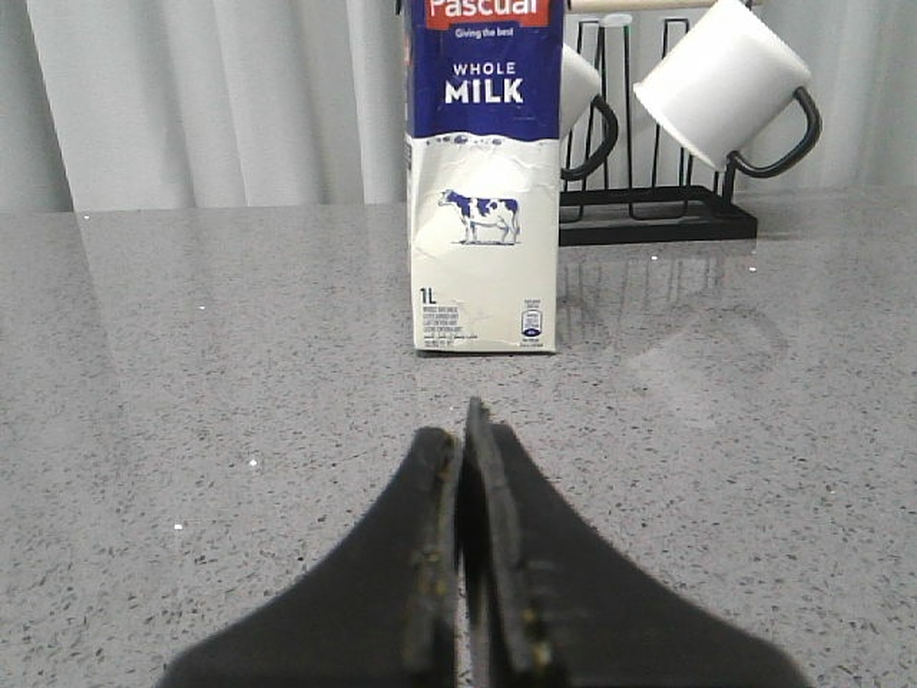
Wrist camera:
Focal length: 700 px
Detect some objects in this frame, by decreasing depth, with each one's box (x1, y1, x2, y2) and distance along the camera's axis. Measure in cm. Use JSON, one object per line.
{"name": "black metal mug rack", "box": [560, 16, 758, 247], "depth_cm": 61.4}
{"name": "white mug", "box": [560, 44, 619, 181], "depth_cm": 48.4}
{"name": "white mug", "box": [633, 0, 821, 178], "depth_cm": 47.9}
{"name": "milk carton", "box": [404, 0, 565, 353], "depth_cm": 31.8}

